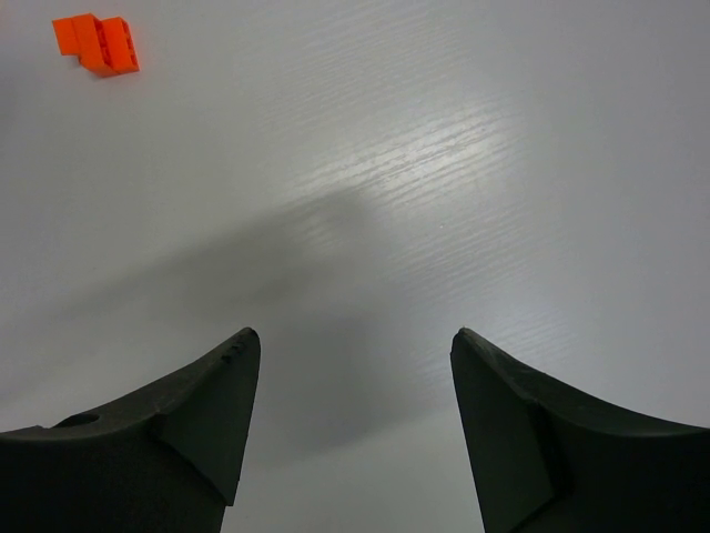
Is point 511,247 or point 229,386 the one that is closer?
point 229,386

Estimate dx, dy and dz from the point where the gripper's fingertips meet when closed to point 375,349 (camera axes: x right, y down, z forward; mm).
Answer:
(11, 22, 100)

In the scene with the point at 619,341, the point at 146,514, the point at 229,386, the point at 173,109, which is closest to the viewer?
the point at 146,514

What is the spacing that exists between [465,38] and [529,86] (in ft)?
0.140

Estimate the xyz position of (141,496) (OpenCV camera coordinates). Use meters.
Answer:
(-0.034, 0.036, 0.068)

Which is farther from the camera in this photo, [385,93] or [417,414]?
[417,414]

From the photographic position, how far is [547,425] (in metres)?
0.074

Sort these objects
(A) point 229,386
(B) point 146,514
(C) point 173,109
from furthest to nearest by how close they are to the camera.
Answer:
(C) point 173,109
(A) point 229,386
(B) point 146,514

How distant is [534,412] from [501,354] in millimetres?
37

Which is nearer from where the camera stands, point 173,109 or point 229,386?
point 229,386

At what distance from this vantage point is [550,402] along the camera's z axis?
82 mm

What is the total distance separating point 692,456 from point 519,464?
45 millimetres

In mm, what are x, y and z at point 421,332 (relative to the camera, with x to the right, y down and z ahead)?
(34, 36, 248)

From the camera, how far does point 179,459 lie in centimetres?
8.2

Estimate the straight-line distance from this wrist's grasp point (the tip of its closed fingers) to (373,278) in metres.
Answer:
0.096

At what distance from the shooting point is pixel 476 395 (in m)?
0.116

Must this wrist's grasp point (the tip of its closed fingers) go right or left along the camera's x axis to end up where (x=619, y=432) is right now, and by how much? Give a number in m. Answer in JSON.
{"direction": "right", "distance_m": 0.037}

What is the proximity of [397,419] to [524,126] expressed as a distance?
0.179 metres

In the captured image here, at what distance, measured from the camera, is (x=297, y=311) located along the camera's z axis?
0.244m

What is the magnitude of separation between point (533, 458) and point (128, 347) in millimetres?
231

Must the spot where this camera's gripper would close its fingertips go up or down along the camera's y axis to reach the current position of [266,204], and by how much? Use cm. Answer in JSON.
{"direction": "up", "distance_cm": 5.8}

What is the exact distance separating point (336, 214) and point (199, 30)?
0.117 meters

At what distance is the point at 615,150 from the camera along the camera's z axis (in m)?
0.237

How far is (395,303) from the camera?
0.245m

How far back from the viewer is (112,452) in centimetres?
6.0

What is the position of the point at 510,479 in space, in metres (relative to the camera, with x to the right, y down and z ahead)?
(0.032, 0.044, 0.091)

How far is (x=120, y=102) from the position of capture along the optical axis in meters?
0.225
